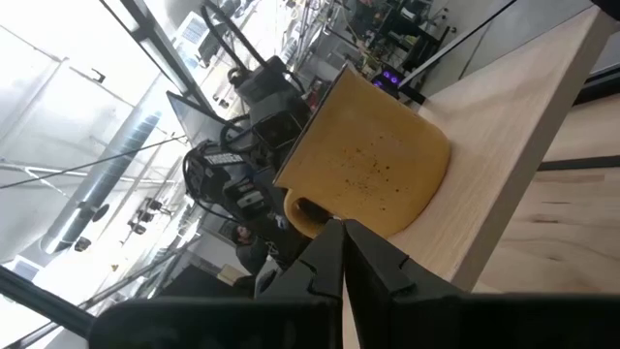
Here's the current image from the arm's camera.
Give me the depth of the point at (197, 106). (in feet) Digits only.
3.4
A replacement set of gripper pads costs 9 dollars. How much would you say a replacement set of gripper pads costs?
A replacement set of gripper pads costs 9 dollars.
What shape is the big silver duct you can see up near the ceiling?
The duct is shaped like a long cylinder.
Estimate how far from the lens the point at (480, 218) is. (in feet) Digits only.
0.6
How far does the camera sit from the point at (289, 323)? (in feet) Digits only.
0.1
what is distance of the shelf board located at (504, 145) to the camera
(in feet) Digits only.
0.7
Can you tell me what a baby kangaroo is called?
A baby kangaroo is called a joey.
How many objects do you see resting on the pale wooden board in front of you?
There is one object resting on the board.
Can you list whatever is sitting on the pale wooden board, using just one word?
Mug
